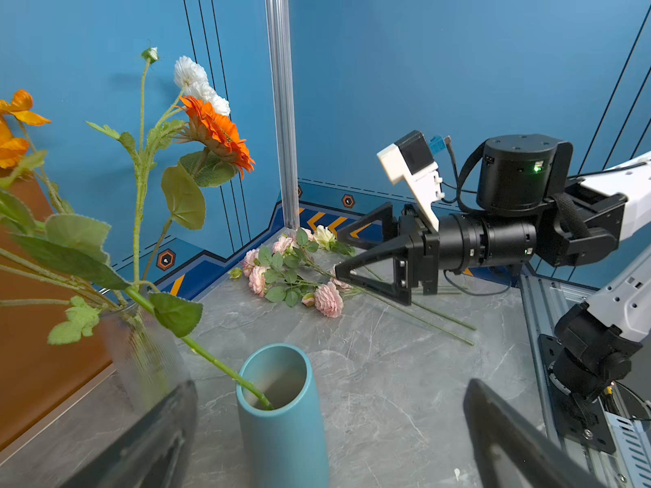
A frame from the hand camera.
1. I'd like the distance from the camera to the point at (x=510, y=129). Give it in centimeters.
61.2 centimeters
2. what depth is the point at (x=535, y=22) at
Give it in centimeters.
51.7 centimeters
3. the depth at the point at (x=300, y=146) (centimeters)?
87.7 centimeters
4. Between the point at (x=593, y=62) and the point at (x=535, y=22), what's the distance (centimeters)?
13.0 centimeters
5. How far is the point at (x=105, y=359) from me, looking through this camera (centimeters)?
54.3 centimeters
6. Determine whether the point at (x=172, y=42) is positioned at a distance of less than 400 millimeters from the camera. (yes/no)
no
